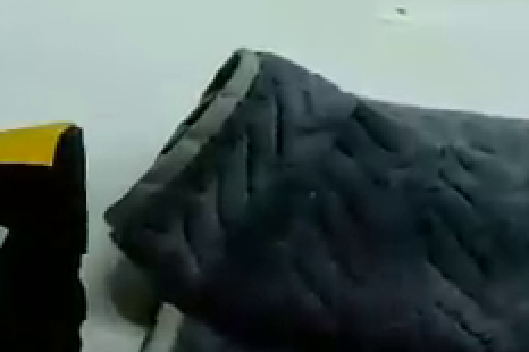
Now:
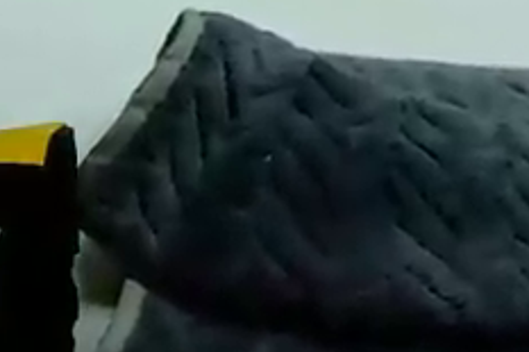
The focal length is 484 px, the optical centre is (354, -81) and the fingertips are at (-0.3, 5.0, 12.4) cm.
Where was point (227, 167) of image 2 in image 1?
[271, 200]
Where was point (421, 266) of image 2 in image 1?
[452, 304]
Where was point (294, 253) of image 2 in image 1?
[330, 284]
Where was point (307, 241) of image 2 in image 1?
[343, 274]
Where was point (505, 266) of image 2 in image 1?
out of view
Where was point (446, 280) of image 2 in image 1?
[475, 317]
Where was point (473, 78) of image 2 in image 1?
[504, 129]
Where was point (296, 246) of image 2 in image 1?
[332, 278]
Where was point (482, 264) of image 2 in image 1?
[510, 304]
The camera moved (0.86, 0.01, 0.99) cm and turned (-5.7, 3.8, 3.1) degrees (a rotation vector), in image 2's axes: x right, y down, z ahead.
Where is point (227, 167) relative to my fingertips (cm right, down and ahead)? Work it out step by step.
Same point in image 1: (271, 200)
Lens distortion: too large to triangulate
Depth by eye ≈ 15.5 cm
Right of the camera ≈ -4.6 cm
Down from the camera ≈ 9.0 cm
From the fingertips = (right, down, depth) - fingertips = (-4.6, 9.0, 15.5) - (-0.3, 5.0, 12.4) = (-4.3, 4.0, 3.1) cm
If I closed now, would that point be between the fingertips? no
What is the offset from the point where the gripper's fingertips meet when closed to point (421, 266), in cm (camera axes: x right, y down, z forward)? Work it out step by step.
Same point in image 1: (452, 304)
Lens distortion: too large to triangulate
Depth by eye ≈ 13.8 cm
Right of the camera ≈ 2.4 cm
Down from the camera ≈ 12.3 cm
From the fingertips = (right, down, depth) - fingertips = (2.4, 12.3, 13.8) - (-0.3, 5.0, 12.4) = (2.7, 7.3, 1.4) cm
If I closed now, would that point be between the fingertips? no
